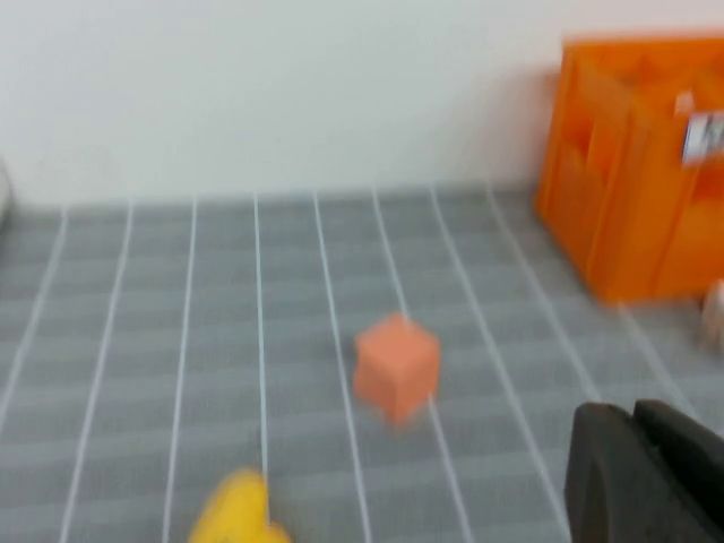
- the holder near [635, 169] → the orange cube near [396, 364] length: 193 mm
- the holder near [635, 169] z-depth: 422 mm
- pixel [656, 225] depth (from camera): 442 mm
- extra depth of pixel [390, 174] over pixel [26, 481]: 224 mm
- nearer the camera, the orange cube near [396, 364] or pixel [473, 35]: The orange cube near [396, 364]
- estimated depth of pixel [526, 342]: 449 mm
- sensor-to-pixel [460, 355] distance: 439 mm
